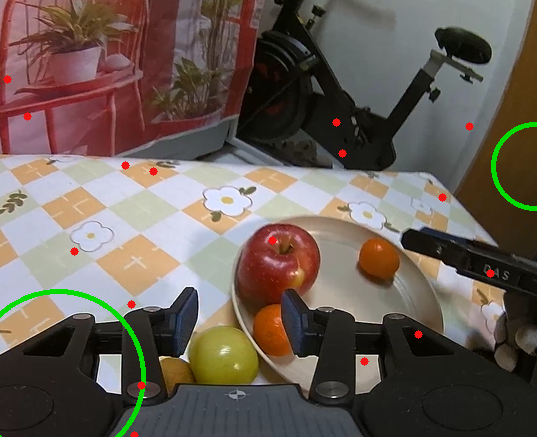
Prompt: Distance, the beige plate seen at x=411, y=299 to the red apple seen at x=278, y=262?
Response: Around 0.157 metres.

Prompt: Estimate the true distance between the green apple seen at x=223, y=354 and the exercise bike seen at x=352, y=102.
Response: Around 0.974 metres.

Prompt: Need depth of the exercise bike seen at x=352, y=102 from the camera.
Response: Around 0.980 metres.

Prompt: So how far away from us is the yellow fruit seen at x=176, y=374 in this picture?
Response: Around 0.174 metres.

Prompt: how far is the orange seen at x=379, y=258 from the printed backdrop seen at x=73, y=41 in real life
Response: Around 0.756 metres.

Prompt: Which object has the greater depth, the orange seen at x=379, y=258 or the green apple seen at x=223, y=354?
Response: The orange.

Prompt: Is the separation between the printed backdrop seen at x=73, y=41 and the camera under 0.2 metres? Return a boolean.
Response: False

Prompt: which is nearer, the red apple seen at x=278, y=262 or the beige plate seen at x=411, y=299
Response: The red apple.

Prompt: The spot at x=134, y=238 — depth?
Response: Around 0.284 metres.

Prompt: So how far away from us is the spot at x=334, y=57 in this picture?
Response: Around 1.309 metres.

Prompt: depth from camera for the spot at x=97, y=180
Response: Around 0.336 metres.

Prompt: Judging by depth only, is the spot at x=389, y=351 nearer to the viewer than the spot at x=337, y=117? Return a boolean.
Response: True

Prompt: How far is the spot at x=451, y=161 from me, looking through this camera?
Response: Around 1.214 metres.

